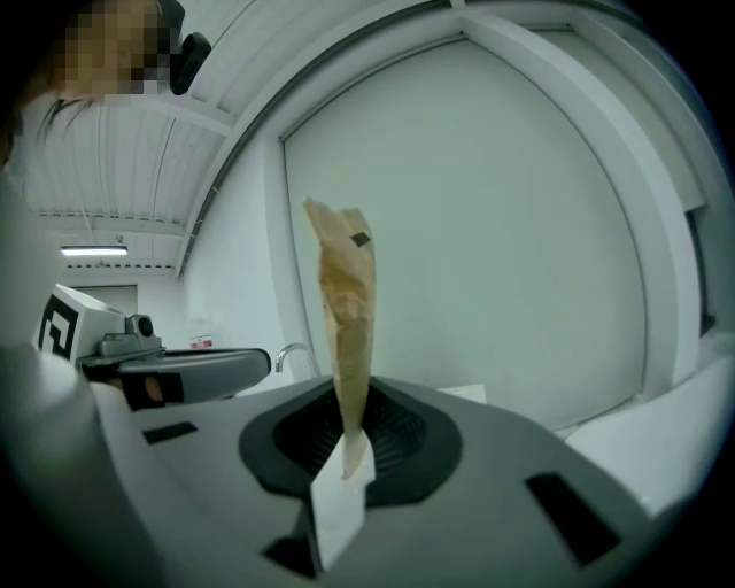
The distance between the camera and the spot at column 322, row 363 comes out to 82.2cm.
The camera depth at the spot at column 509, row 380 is 44.2cm.
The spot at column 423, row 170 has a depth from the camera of 56.2cm.
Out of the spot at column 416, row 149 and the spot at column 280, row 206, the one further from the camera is the spot at column 280, row 206.
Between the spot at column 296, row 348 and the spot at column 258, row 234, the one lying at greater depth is the spot at column 258, row 234.
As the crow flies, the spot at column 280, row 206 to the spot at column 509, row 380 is 134.6cm.
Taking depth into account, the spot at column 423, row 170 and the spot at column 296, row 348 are 78.6cm apart.
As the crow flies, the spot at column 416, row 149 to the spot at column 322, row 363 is 105.7cm.
